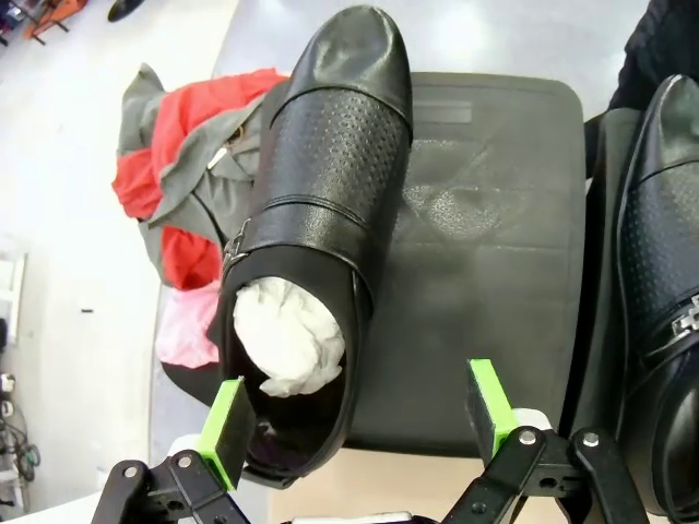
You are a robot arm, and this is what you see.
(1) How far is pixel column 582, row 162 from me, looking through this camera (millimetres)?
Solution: Its depth is about 214 millimetres.
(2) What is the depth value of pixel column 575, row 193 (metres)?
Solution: Around 0.218 metres.
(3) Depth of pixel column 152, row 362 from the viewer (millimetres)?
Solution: Approximately 1394 millimetres.
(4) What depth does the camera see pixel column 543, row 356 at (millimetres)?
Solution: Approximately 231 millimetres.
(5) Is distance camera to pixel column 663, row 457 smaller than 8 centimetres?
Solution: no
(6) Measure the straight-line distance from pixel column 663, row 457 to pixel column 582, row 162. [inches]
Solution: They're about 7.1 inches apart.
